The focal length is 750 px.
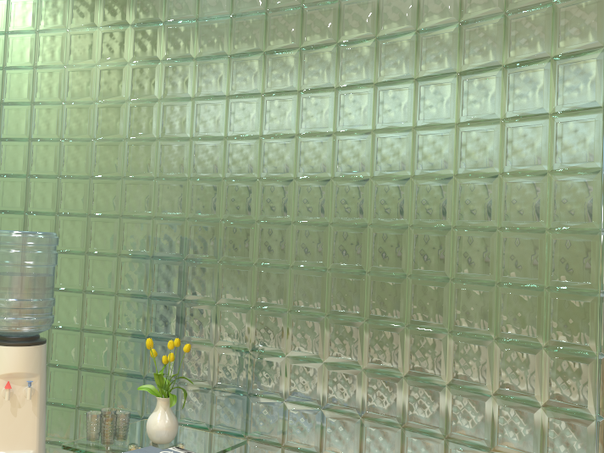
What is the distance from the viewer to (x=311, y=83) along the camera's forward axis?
3.38m

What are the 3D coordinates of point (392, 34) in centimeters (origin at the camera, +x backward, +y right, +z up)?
(-314, 38, 80)

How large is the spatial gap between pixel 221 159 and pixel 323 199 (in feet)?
1.93

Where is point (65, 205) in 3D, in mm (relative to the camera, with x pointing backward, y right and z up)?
(-3923, -1256, 112)

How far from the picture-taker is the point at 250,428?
11.4ft

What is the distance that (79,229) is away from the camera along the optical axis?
3.90 meters

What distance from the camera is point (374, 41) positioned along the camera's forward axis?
320cm

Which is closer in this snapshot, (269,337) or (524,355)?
(524,355)

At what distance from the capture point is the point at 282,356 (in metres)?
3.40

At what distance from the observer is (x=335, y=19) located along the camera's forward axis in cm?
332

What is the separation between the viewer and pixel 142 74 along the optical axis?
12.5 ft

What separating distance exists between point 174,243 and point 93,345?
710 millimetres

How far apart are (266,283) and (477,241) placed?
1.04m

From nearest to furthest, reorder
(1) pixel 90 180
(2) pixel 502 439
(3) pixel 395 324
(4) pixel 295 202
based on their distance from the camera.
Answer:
1. (2) pixel 502 439
2. (3) pixel 395 324
3. (4) pixel 295 202
4. (1) pixel 90 180

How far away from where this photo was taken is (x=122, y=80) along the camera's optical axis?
3.84 m

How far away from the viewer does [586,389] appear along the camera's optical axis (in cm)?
251

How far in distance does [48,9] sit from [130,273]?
1.53 metres

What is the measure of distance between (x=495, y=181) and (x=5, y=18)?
9.35 feet

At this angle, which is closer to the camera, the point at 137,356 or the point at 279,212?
the point at 279,212

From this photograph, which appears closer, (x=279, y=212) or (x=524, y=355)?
(x=524, y=355)

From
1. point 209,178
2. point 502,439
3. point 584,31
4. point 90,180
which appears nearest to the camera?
point 584,31

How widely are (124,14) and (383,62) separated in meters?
1.50

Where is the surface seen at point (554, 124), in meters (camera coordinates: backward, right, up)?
(-2.63, 0.87, 0.35)
